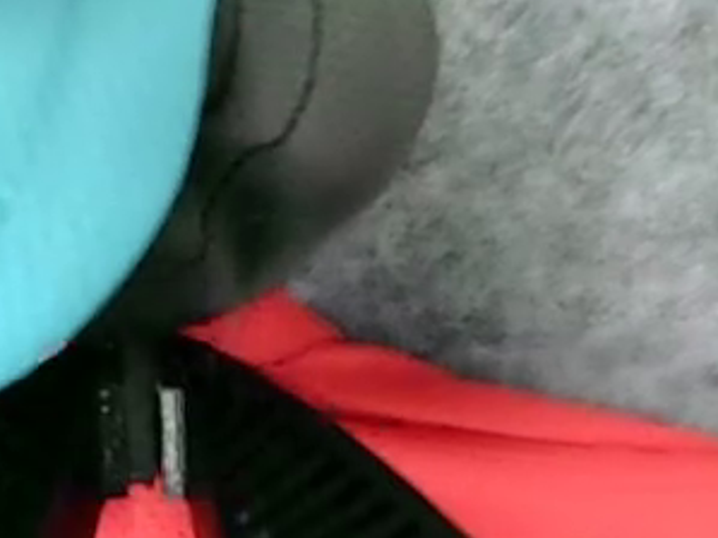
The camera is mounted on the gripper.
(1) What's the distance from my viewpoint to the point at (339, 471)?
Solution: It's 4.1 inches away.
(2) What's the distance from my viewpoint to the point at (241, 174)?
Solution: It's 5.1 inches away.
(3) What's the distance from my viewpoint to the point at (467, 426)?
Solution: It's 5.9 inches away.
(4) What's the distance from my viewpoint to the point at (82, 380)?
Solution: It's 4.6 inches away.
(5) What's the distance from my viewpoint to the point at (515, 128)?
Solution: It's 5.6 inches away.
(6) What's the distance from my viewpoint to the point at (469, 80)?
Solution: It's 5.5 inches away.
